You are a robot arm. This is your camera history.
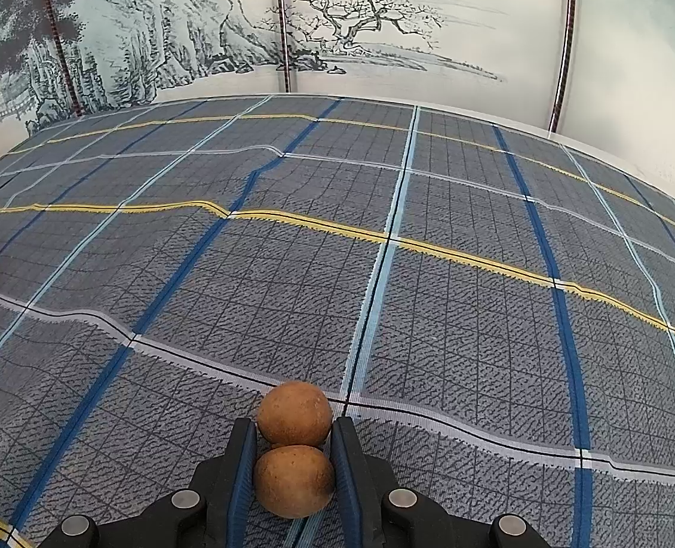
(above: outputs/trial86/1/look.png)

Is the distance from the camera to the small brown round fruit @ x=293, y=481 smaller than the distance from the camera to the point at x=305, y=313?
Yes.
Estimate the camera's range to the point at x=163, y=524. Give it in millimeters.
57 millimeters or so.
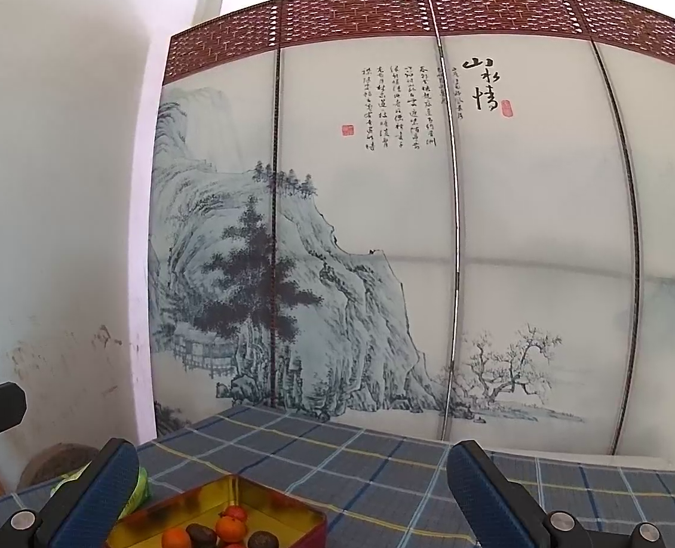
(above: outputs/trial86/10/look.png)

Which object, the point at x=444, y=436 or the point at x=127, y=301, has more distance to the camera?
The point at x=127, y=301 lies farther out.
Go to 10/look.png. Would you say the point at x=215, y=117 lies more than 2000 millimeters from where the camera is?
No.
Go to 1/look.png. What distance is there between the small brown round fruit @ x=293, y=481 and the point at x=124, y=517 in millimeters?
I'd say 67 millimeters.
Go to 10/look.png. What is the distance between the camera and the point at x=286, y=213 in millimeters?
1027 millimeters.
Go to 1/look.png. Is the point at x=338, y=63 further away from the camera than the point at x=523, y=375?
Yes.
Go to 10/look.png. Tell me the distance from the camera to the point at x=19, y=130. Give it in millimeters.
Depth: 738 millimeters.
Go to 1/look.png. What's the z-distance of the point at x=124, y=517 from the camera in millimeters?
The camera is 92 millimeters from the point at x=124, y=517.
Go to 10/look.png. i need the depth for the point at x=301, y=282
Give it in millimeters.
That's 1009 millimeters.
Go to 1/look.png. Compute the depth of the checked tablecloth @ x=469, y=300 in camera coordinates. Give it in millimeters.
Depth: 181 millimeters.
